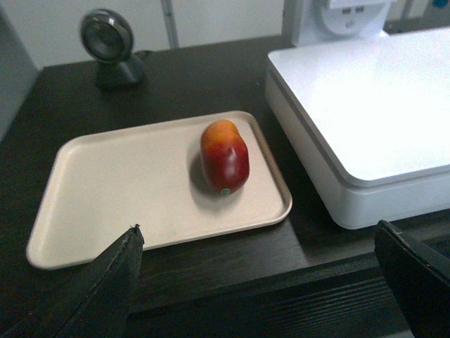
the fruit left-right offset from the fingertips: 14 millimeters left
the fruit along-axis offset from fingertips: 209 millimeters
